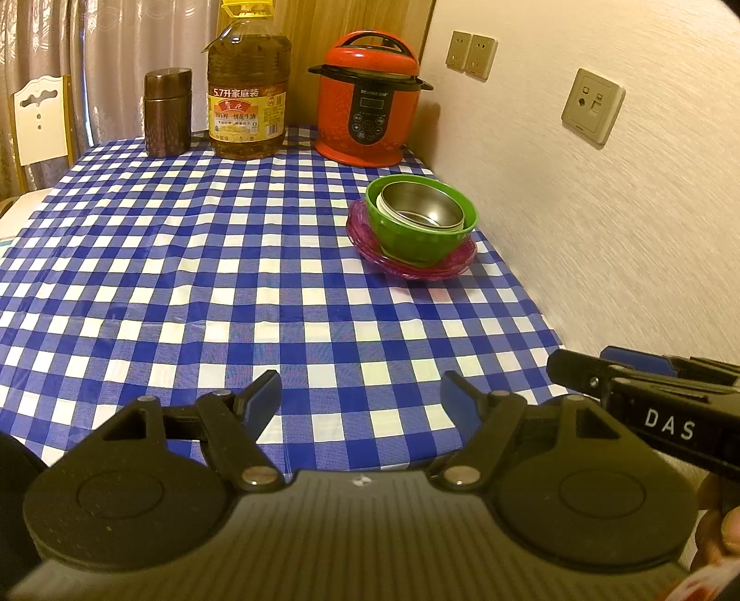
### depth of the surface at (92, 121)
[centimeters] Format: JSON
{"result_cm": 121.9}

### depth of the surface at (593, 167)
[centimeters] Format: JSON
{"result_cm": 35.3}

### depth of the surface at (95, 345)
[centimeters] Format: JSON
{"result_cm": 30.4}

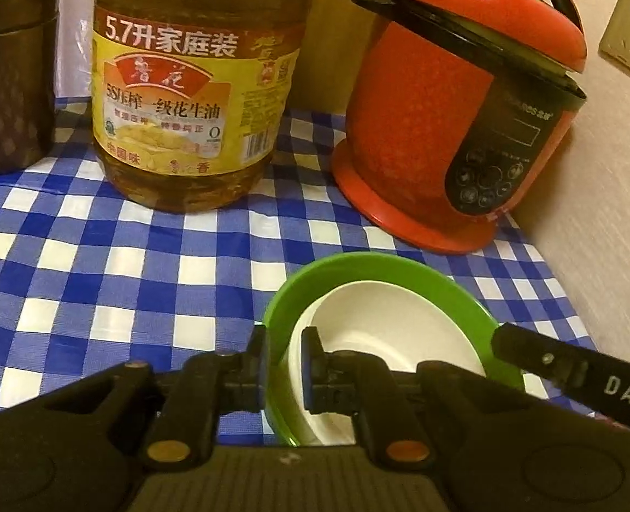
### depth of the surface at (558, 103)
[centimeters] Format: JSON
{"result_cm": 27.3}

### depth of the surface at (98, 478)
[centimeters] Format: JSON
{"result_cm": 4.9}

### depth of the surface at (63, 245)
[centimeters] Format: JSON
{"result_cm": 27.4}

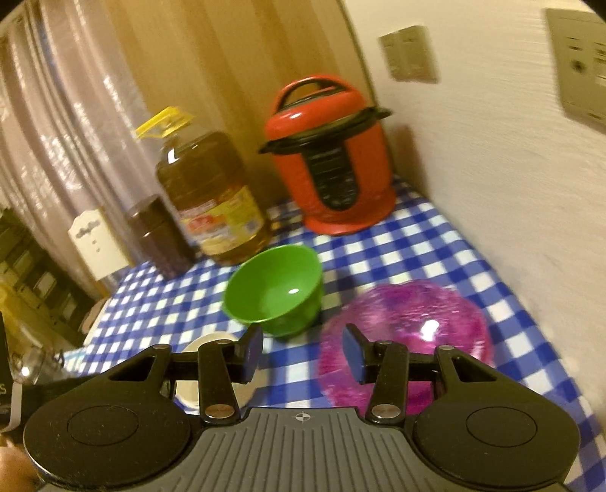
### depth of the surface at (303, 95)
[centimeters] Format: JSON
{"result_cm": 50.9}

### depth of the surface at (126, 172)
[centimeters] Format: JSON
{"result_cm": 143.9}

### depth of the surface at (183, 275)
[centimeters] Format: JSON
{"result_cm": 66.6}

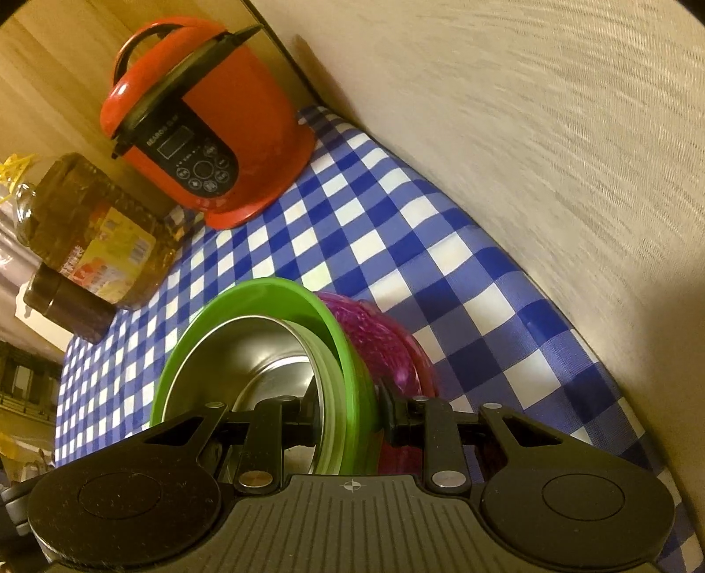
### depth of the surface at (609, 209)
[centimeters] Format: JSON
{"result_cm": 9.5}

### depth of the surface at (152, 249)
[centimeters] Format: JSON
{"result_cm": 44.5}

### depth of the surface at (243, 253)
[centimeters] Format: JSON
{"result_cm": 38.7}

